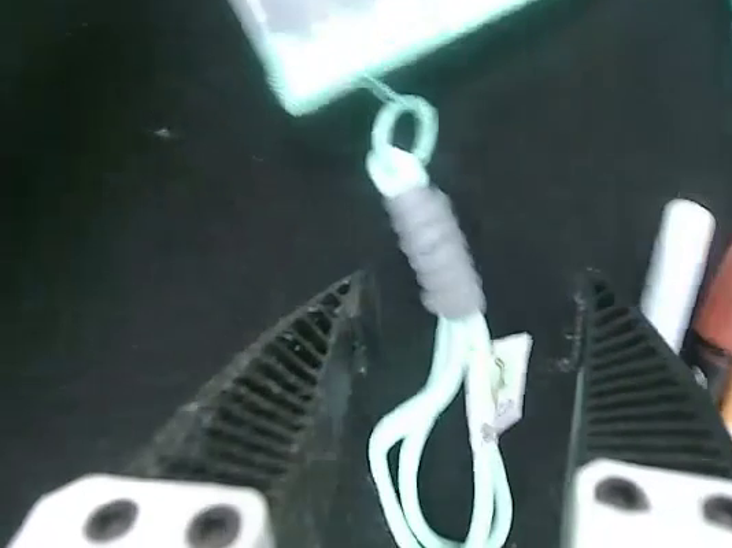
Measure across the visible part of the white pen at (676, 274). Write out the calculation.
True size ≈ 1.5 cm
Edges: (649, 267), (701, 281)
Apparent size = √((701 - 649)² + (281 - 267)²) = 54 px
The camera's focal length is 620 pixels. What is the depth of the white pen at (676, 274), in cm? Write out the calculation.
Depth = focal length · true size / apparent size = 620 · 1.5 / 54 = 17.2 cm
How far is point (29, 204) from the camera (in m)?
0.16
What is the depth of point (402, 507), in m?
0.18
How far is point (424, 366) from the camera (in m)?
0.18
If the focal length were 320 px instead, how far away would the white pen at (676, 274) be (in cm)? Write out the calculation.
Depth = focal length · true size / apparent size = 320 · 1.5 / 54 = 8.9 cm
